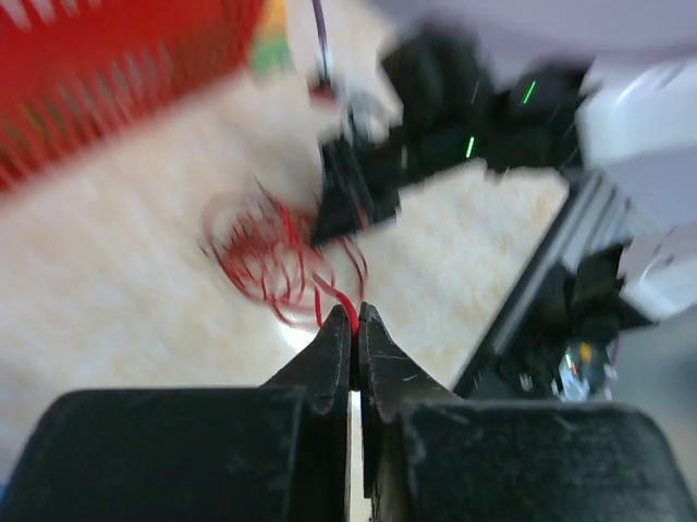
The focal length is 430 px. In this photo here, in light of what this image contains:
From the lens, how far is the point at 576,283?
1.458 feet

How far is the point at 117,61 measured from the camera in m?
0.343

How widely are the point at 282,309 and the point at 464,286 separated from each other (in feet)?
0.742

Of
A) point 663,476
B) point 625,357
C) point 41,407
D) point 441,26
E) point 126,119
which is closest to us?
point 663,476

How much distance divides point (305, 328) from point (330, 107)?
0.968 ft

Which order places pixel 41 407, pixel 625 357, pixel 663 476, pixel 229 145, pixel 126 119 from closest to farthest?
pixel 663 476
pixel 41 407
pixel 126 119
pixel 229 145
pixel 625 357

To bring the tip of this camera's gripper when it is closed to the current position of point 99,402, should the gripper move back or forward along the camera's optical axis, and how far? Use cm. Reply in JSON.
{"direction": "back", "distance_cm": 11.6}

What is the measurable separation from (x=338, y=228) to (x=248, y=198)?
4.28 inches

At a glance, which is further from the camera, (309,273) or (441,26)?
(309,273)

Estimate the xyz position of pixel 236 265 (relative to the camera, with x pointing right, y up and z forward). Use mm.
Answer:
(-119, -4, 431)

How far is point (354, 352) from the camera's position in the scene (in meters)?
0.103

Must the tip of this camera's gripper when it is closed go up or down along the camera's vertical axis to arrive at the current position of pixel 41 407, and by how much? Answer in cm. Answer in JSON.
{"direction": "down", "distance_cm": 9.7}

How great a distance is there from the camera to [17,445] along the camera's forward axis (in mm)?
321

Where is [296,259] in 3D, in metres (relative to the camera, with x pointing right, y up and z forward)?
(-0.061, 0.003, 0.457)

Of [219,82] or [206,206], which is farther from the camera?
[219,82]

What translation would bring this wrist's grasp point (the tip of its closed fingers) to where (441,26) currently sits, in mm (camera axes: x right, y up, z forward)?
(61, 186, 151)

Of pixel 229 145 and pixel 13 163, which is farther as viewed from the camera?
pixel 229 145

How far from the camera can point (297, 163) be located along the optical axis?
50.1cm

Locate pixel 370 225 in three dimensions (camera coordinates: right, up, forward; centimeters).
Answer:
(1.6, 3.4, 39.7)

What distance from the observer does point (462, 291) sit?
516 millimetres

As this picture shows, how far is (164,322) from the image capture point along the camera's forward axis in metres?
0.388

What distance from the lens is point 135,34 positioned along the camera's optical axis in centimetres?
33.3

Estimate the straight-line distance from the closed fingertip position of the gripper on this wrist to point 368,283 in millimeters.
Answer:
328

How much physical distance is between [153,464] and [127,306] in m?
0.400

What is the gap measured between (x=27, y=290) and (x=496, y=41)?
0.673 meters

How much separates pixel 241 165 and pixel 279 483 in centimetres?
47.5

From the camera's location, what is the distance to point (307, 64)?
22.31 inches
